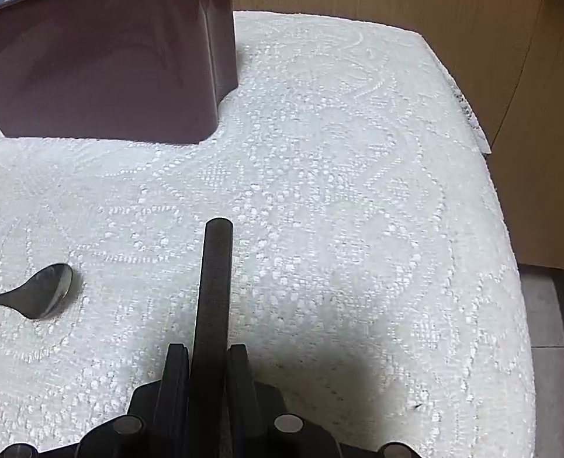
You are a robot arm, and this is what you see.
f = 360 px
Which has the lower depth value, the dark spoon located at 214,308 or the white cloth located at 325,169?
the dark spoon

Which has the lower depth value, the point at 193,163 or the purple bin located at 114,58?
the purple bin located at 114,58

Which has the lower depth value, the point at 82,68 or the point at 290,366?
the point at 290,366

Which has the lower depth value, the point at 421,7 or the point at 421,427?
the point at 421,427

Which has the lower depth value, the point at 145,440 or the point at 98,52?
the point at 145,440

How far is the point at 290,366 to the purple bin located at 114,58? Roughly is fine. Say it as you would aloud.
six inches

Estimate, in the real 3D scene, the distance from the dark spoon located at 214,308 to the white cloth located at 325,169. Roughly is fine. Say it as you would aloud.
four inches

